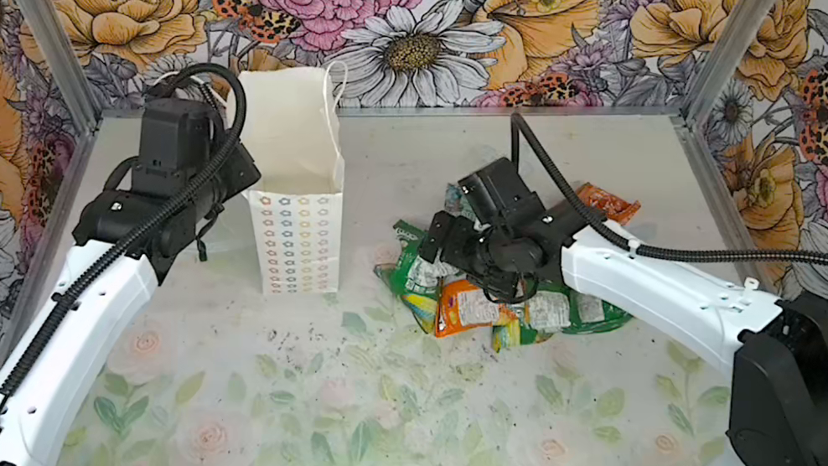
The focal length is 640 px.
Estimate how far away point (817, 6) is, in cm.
94.6
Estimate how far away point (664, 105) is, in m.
1.283
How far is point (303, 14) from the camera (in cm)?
110.4
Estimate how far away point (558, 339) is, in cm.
93.9
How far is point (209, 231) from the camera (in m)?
0.684
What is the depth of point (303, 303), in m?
0.977
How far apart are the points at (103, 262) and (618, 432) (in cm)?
70.8
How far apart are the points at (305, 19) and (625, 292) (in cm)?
74.2
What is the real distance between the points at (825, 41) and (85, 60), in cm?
122.5
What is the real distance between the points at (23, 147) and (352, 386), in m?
0.665
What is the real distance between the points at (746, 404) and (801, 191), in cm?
66.1
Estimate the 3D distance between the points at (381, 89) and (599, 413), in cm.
67.9
